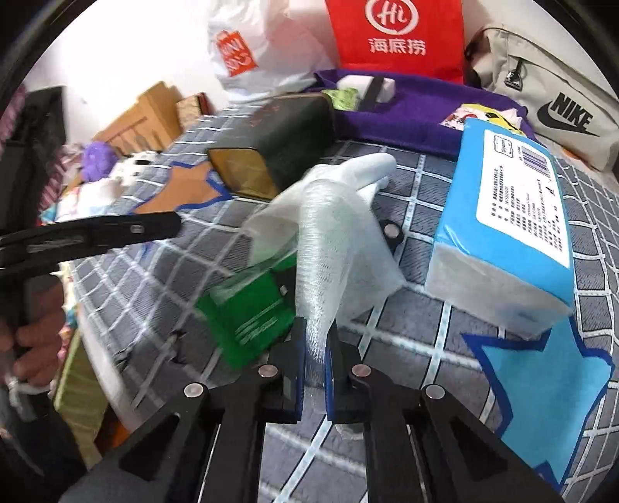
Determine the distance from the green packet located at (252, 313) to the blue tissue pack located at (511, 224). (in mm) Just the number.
151

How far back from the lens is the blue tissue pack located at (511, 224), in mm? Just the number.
88

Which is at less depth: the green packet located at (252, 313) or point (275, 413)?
point (275, 413)

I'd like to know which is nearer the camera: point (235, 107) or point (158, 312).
point (158, 312)

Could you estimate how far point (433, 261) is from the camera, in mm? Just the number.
109

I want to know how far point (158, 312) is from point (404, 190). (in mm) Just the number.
236

